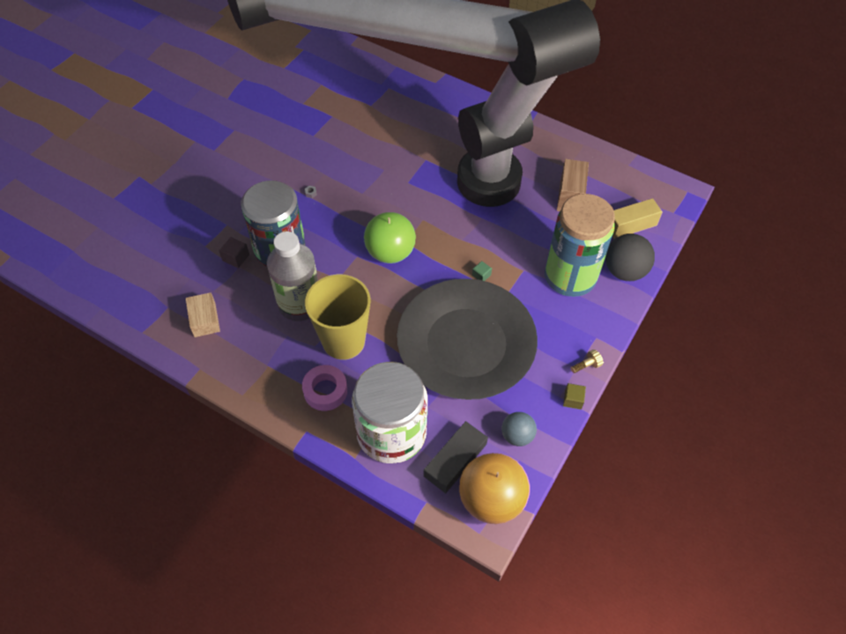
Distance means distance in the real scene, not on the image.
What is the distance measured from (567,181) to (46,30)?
94.7cm

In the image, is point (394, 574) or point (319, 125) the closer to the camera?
point (319, 125)

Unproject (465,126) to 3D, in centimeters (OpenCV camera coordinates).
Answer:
(5.9, -26.5, 113.9)

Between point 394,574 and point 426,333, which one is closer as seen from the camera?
point 426,333

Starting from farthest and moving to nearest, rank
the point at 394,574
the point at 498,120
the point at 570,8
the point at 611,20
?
the point at 611,20 → the point at 394,574 → the point at 498,120 → the point at 570,8

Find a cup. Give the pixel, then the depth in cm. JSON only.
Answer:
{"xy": [339, 310], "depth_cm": 108.6}

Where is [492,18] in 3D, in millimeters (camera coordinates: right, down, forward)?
(77, -333, 915)

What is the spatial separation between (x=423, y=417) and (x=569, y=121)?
1.894 m

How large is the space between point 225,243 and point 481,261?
36.1 centimetres

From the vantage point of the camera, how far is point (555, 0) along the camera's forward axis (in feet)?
9.108

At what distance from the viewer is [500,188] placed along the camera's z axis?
1.198 meters

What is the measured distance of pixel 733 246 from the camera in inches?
93.10

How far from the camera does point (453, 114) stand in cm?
132.7

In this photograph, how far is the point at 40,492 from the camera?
77.02 inches

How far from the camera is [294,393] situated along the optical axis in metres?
1.058

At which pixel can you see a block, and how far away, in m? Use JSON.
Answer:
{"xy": [575, 396], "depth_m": 1.032}

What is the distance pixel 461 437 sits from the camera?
1001mm

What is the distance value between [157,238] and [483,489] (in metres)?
0.611

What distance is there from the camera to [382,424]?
916 mm
